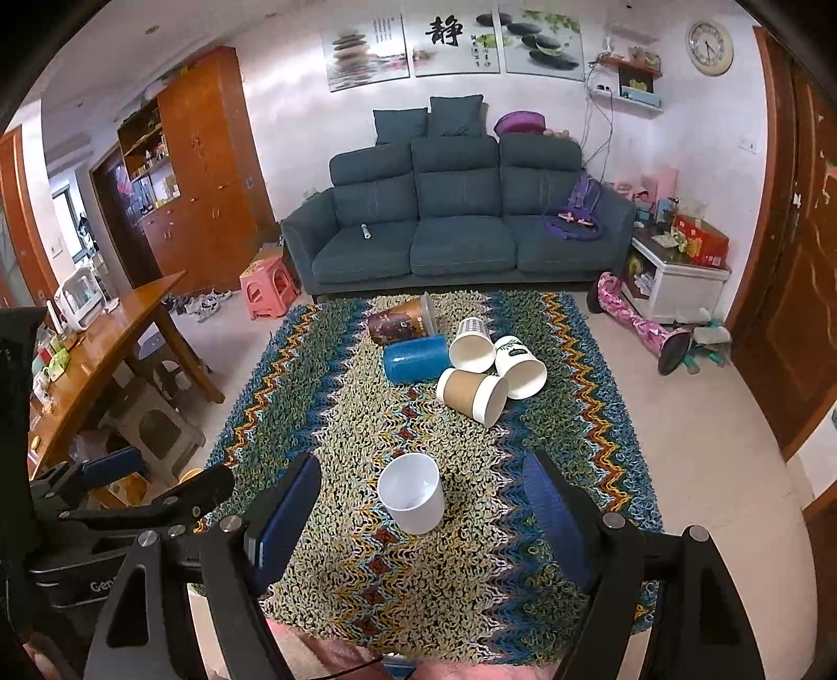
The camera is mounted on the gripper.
the blue textured cylinder broader than 1 in
yes
Which is closer: the plain white cup at (411, 494), the kraft-sleeved paper cup at (477, 395)?
the plain white cup
How long is the blue textured cylinder in reality?
4 in
For this image, determine the depth of the blue textured cylinder.
19 in
